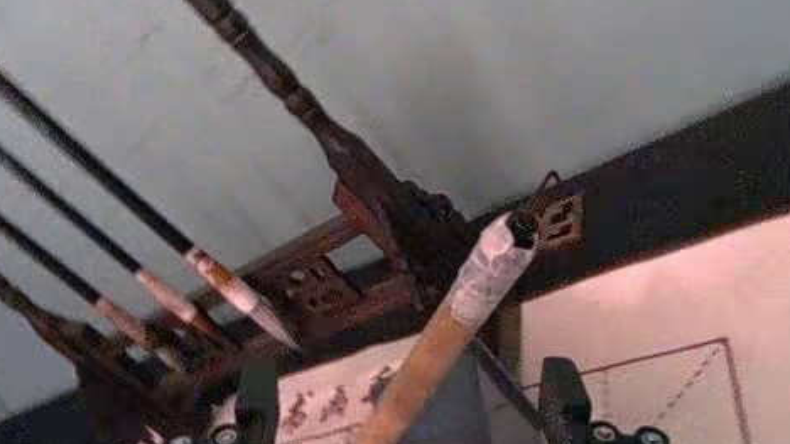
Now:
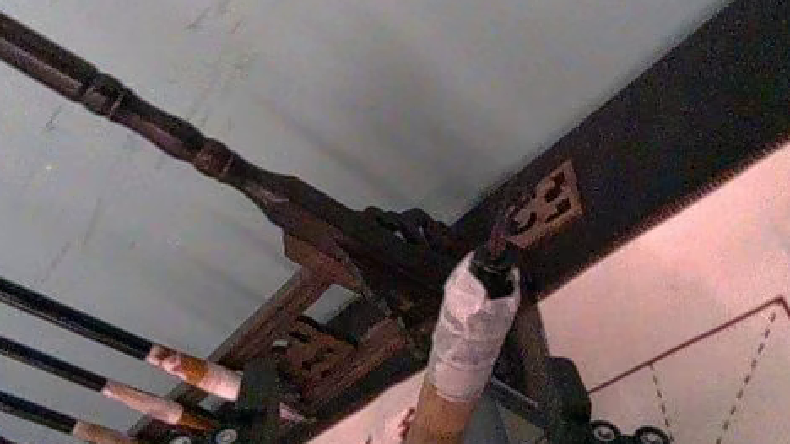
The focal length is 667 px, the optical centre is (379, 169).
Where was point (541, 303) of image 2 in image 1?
[525, 304]
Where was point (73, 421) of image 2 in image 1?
[97, 294]
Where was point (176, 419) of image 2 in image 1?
[189, 316]
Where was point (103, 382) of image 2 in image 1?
[137, 266]
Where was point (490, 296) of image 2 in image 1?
[516, 245]
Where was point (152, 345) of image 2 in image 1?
[193, 244]
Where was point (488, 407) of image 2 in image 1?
[467, 358]
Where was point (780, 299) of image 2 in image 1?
[723, 340]
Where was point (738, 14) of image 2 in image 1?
[755, 109]
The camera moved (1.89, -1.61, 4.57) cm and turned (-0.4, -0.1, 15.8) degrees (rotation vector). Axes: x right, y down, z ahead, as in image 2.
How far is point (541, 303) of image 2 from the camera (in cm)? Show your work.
Match in image 1: (525, 304)
Lens distortion: small
Without the rotation = (525, 304) rotated by (0.4, 0.1, -15.8) degrees = (557, 254)
Shift in y = 254 - 303 = -49 px
Pixels from centre = 254 - 169 = 85 px
Depth = (focal length × move down - pixels from centre × move ahead) / shift = (667 × (-1.61) - 85 × 4.57) / (-49) = (-1073.87 - 388.45) / (-49) = -1462.32 / (-49) = 29.8 cm
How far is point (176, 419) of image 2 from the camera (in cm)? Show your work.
Match in image 1: (189, 316)
Lens distortion: small
Without the rotation = (189, 316) rotated by (0.4, 0.1, -15.8) degrees = (237, 357)
Shift in y = 357 - 419 = -62 px
Pixels from centre = 357 - 169 = 188 px
Depth = (focal length × move down - pixels from centre × move ahead) / shift = (667 × (-1.61) - 188 × 4.57) / (-62) = (-1073.87 - 859.16) / (-62) = -1933.03 / (-62) = 31.2 cm
